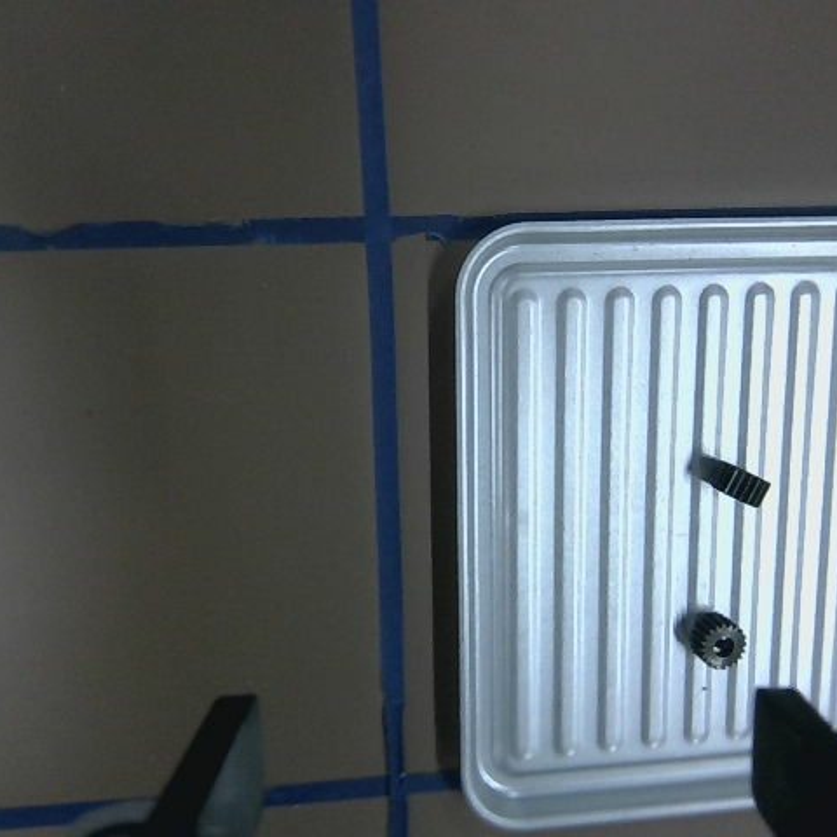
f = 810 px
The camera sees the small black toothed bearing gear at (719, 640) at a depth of 36 centimetres.
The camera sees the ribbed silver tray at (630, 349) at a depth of 34 centimetres.
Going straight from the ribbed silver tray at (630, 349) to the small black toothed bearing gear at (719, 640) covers 14 centimetres.
